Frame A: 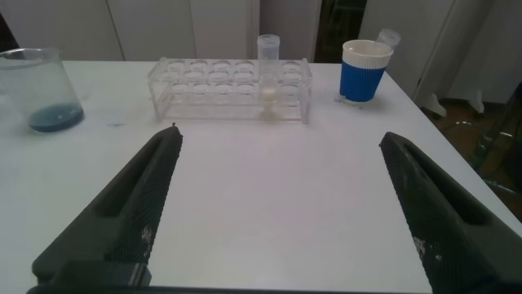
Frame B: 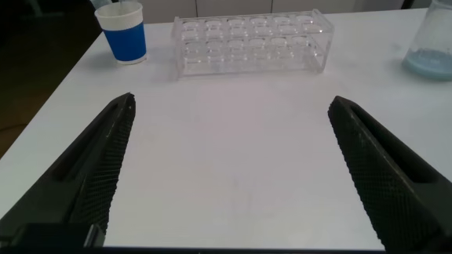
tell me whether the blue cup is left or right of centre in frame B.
Left.
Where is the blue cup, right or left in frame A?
Right.
